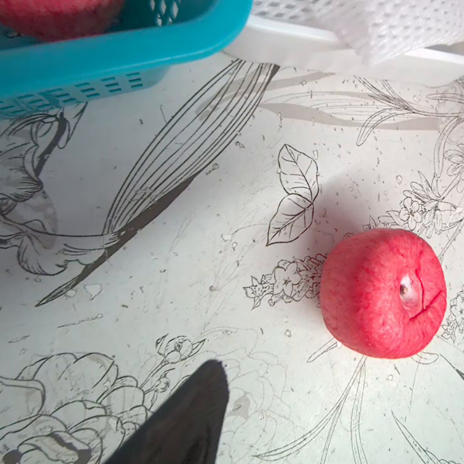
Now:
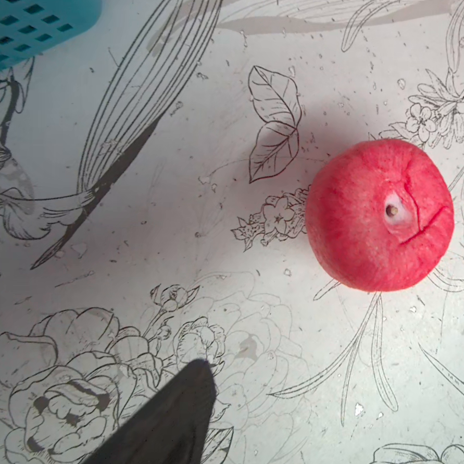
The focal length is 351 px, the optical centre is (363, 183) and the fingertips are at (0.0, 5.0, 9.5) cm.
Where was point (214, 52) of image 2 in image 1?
[253, 126]
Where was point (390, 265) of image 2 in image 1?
[403, 337]
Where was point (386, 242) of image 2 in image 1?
[402, 316]
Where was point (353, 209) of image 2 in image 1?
[381, 286]
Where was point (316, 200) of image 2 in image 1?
[346, 273]
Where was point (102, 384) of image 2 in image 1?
[86, 437]
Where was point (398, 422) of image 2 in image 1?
out of view
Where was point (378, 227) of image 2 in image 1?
[397, 303]
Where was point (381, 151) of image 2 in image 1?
[402, 241]
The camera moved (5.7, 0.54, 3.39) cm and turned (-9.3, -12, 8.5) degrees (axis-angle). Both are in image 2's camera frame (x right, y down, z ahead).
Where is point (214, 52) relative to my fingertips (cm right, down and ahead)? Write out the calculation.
In image 1: (253, 126)
Lens distortion: small
Corrected for the turn = (253, 126) rotated by (9.3, 12, -8.5) degrees = (316, 81)
Shift in x = 316 − 214 = 102 px
Pixels from centre = 316 − 363 = -47 px
Depth = (focal length × move right − pixels from centre × move ahead) / shift = (351 × 5.7 − (-47) × 3.39) / 102 = (2000.7 − (-159.33)) / 102 = 2160.03 / 102 = 21.2 cm
Right of the camera ≈ -9.0 cm
Down from the camera ≈ -7.4 cm
Offset = (right, down, depth) − fingertips = (-9.0, -7.4, 21.2) − (0.0, 5.0, 9.5) = (-9.0, -12.4, 11.7) cm
Between the fingers? no
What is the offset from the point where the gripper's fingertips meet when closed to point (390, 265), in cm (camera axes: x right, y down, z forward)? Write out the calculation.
In image 1: (403, 337)
Lens distortion: small
Corrected for the turn = (403, 337) rotated by (9.3, 12, -8.5) degrees = (495, 266)
Shift in x = 495 − 390 = 105 px
Pixels from centre = 495 − 363 = 132 px
Depth = (focal length × move right − pixels from centre × move ahead) / shift = (351 × 5.7 − 132 × 3.39) / 105 = (2000.7 − 447.48) / 105 = 1553.22 / 105 = 14.8 cm
Right of the camera ≈ 1.2 cm
Down from the camera ≈ 3.2 cm
Offset = (right, down, depth) − fingertips = (1.2, 3.2, 14.8) − (0.0, 5.0, 9.5) = (1.2, -1.8, 5.3) cm
Between the fingers? no
